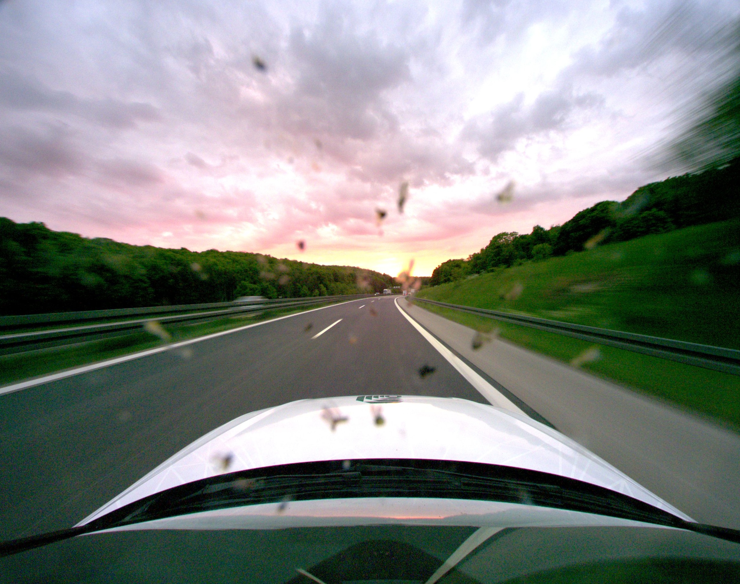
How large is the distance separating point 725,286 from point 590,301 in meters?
3.29

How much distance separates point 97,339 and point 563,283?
16.3m

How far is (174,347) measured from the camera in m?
8.08

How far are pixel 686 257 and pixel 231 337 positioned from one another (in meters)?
15.7

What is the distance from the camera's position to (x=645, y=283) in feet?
30.4

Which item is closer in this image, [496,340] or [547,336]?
[547,336]

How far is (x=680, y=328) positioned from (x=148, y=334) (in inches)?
606

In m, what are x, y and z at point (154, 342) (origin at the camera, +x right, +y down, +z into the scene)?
(-7.15, 1.65, 8.95)

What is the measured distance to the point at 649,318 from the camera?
24.8 ft

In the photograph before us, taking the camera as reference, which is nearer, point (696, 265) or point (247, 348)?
point (247, 348)

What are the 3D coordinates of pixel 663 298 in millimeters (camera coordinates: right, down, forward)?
(8061, 215, 7729)

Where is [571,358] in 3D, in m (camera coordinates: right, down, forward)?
(4.03, 1.38, 5.70)

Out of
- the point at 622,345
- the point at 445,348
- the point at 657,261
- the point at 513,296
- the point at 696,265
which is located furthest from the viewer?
the point at 513,296

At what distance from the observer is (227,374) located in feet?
17.3

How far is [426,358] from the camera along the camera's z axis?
6.40 metres

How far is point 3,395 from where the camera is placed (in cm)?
427

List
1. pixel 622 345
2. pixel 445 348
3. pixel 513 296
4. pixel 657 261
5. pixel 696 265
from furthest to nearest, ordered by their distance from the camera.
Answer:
pixel 513 296, pixel 657 261, pixel 696 265, pixel 445 348, pixel 622 345

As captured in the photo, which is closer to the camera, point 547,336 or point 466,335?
point 547,336

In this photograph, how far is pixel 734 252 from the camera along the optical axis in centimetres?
701

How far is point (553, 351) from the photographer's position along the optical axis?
636 cm

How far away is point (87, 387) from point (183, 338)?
5.18 m

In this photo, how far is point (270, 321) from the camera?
15124 mm

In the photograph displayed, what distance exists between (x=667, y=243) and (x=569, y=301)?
4556 millimetres
